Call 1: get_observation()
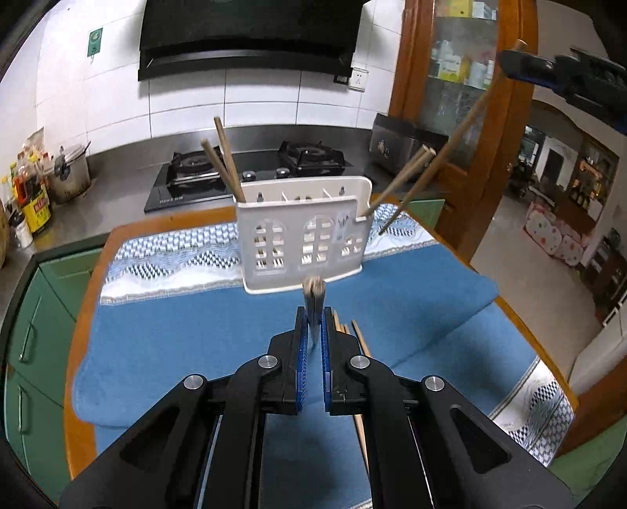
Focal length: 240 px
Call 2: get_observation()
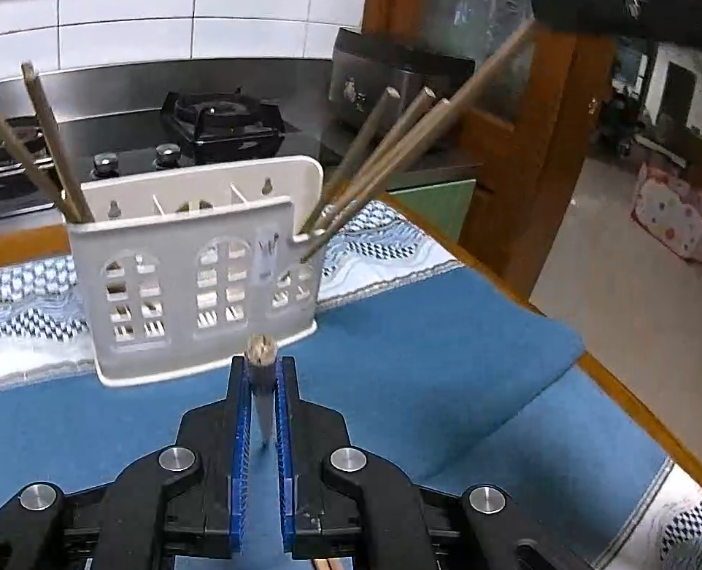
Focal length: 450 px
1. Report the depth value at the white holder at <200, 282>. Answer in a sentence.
The white holder at <200, 282> sits about 0.290 m away.
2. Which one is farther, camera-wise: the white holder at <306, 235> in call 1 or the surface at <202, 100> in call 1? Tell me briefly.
The surface at <202, 100> in call 1, I'd say.
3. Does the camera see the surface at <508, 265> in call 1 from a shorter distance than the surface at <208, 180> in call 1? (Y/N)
N
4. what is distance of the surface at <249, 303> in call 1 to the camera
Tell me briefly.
Somewhere near 0.321 m.
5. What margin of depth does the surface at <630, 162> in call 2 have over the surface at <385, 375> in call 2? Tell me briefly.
Looks like 4.636 m.
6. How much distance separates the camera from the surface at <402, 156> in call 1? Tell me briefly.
0.817 m.
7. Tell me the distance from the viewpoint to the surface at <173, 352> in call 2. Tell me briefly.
Estimated at 0.314 m.
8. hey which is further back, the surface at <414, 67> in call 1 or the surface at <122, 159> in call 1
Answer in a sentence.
The surface at <414, 67> in call 1 is further.
